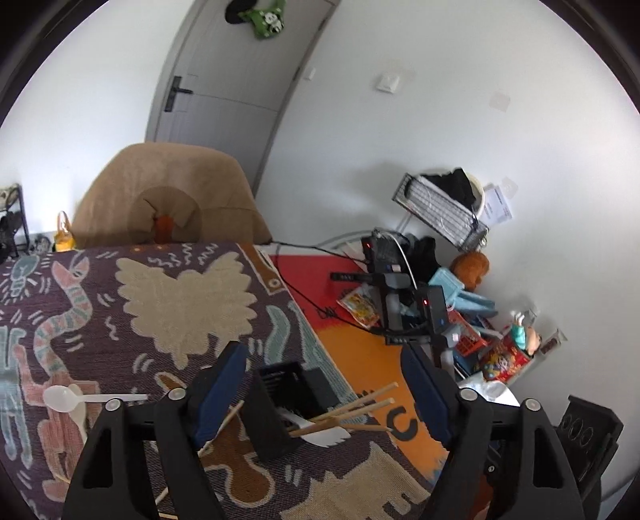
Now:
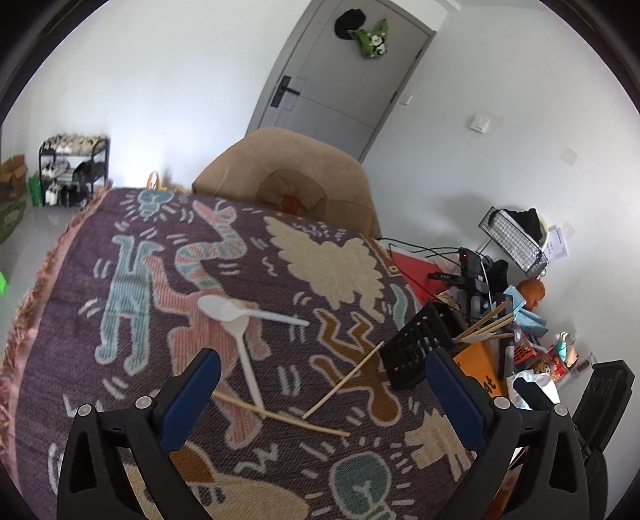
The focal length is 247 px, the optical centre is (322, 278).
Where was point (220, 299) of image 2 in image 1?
[59, 388]
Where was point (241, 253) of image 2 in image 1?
[86, 319]
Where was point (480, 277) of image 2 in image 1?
[396, 267]
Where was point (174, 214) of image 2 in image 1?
[35, 286]
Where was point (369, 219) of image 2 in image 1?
[249, 222]
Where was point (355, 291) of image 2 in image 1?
[211, 333]
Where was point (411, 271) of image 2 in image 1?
[304, 277]
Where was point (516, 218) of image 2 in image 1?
[438, 183]
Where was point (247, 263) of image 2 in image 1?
[91, 331]
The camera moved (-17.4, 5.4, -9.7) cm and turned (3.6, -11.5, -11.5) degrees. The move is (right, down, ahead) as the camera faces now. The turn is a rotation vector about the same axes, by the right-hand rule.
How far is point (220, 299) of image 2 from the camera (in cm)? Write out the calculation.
Match in image 1: (59, 388)
Lens distortion: too large to triangulate
Estimated depth ≈ 29.1 cm
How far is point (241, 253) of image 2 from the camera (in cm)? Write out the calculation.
Match in image 1: (86, 319)
Lens distortion: too large to triangulate
Estimated depth ≈ 40.1 cm
